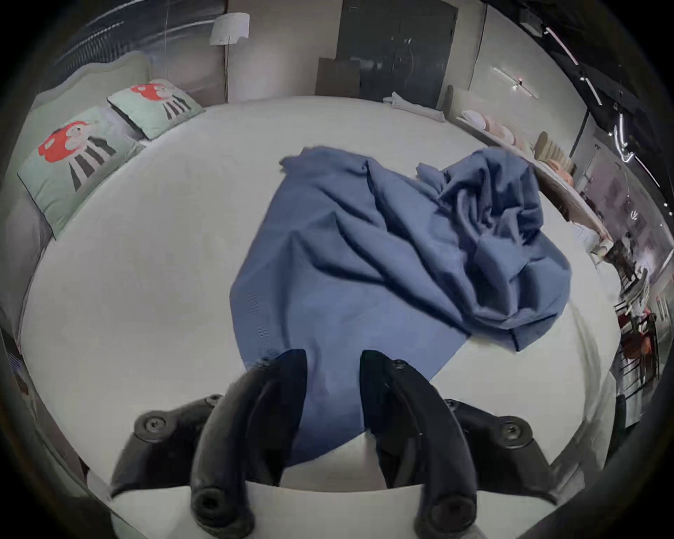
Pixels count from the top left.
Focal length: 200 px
**Does the point at (193, 387) appear closer to the camera than the point at (319, 137) in this picture? (Y/N)**
Y

**how far away is the point at (202, 172) from the camera in this shot
In centimetres, please.**
About 22.3 cm.

**What is the depth value of the point at (276, 220) (centimetres)?**
It's about 16.3 cm away.

